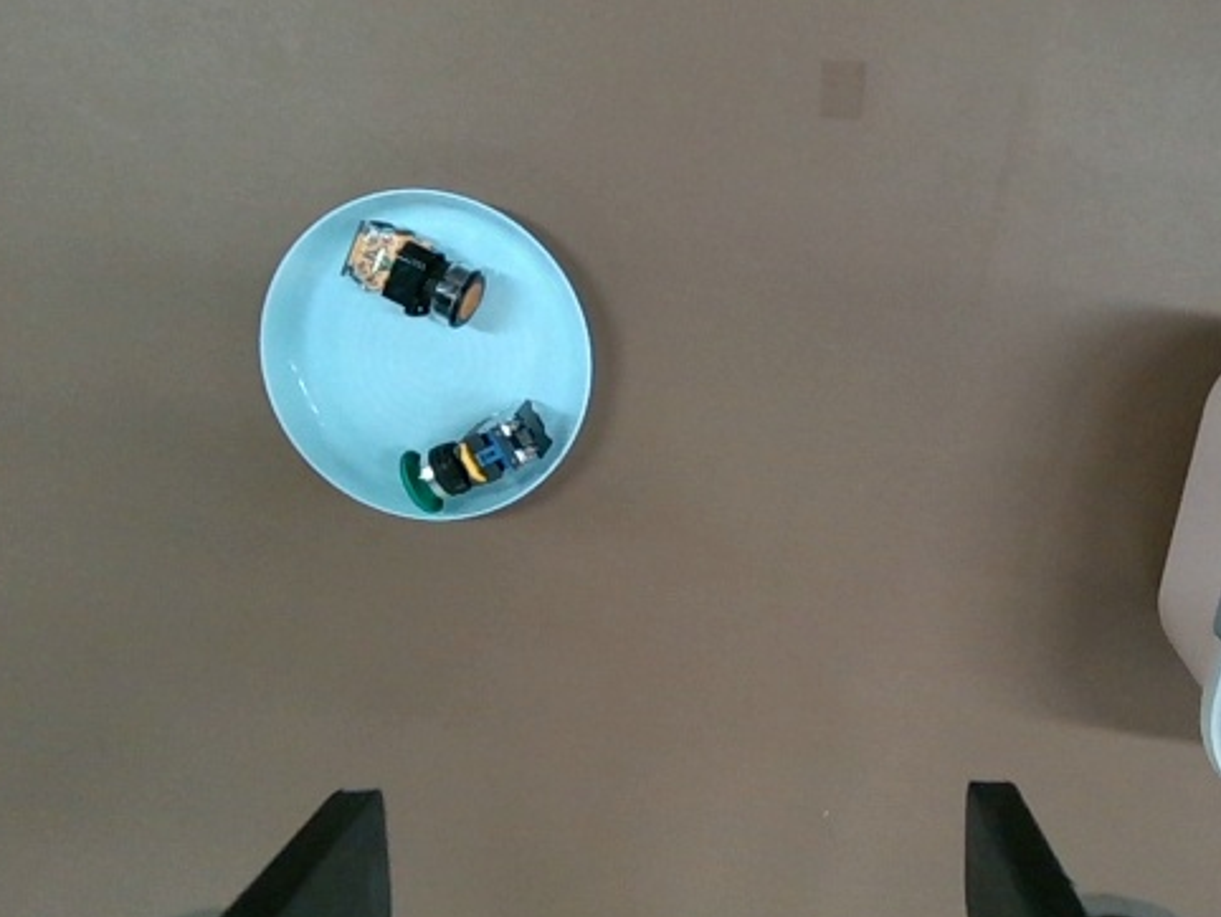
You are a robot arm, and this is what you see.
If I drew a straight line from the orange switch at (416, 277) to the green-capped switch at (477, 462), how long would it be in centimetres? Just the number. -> 10.3
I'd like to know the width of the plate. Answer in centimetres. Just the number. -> 18.6
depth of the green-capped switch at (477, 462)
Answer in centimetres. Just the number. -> 53.2
